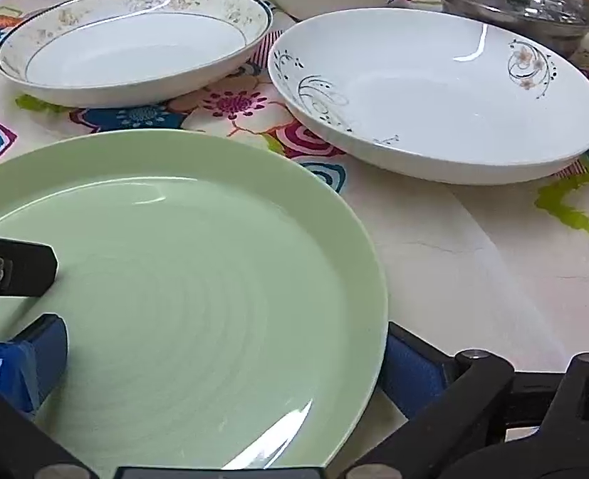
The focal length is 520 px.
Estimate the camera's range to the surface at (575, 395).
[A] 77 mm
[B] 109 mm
A
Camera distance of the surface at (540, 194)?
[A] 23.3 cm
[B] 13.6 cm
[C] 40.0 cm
A
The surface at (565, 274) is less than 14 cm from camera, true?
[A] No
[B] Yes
A
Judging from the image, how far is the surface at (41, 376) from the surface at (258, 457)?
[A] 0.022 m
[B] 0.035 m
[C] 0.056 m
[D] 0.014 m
C
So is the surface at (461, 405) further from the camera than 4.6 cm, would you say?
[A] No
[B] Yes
B
